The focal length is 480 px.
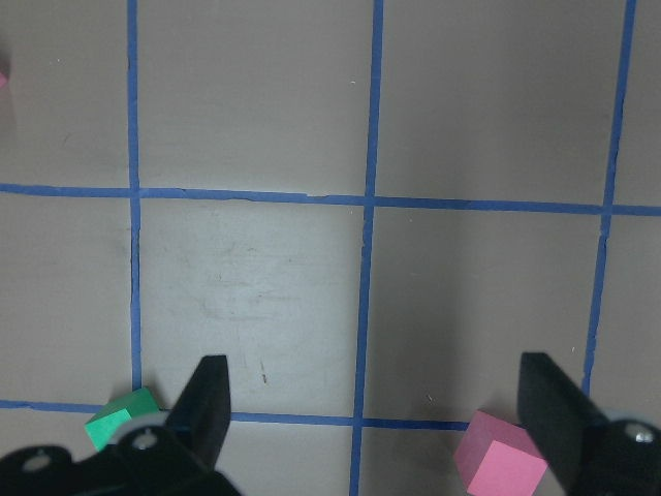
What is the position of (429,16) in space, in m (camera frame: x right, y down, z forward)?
(0.086, -0.221, 0.462)

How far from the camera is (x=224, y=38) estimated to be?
46.8 centimetres

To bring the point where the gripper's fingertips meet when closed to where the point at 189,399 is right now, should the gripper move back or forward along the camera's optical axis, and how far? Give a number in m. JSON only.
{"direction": "back", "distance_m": 0.043}

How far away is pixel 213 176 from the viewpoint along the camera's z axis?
0.487 m

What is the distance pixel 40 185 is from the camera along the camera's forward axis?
1.612 ft

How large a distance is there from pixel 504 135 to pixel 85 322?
0.474 meters

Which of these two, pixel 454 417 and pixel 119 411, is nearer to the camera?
pixel 119 411

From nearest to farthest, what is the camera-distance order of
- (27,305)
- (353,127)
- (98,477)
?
(98,477)
(353,127)
(27,305)

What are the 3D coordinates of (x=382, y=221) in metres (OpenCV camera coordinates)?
(0.044, -0.025, 0.490)

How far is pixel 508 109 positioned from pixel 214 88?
28.9cm

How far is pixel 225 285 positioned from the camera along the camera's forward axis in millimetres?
503

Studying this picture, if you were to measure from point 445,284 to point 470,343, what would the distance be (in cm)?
6.9

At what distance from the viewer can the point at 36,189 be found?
1.613 feet

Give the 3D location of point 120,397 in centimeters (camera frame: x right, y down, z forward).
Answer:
(-23.7, 16.3, 52.2)

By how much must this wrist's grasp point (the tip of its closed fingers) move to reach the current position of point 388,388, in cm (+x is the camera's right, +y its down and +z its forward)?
(4.2, 11.2, 35.6)

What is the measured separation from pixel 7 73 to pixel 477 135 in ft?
1.540

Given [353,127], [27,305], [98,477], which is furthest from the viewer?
[27,305]

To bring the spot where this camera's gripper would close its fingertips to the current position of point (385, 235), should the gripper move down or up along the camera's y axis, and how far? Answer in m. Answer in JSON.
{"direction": "up", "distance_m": 0.050}

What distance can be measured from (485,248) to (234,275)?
0.259 meters

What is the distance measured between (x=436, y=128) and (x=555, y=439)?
395mm

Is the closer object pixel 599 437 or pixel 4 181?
pixel 599 437

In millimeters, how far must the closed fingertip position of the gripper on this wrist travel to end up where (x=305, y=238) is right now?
342

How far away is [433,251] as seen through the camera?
494mm

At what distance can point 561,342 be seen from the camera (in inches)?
19.87

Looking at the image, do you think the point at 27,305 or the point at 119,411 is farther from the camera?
the point at 27,305

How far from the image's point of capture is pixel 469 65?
46.7 centimetres

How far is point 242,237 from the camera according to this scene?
49.6cm
